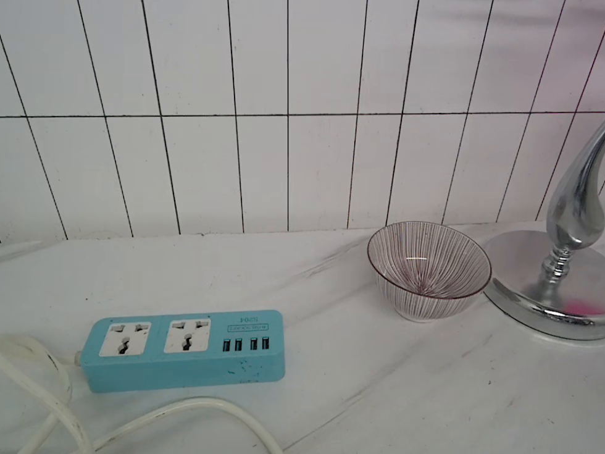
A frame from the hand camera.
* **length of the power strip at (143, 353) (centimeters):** 15.5
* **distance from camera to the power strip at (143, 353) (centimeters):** 31.8
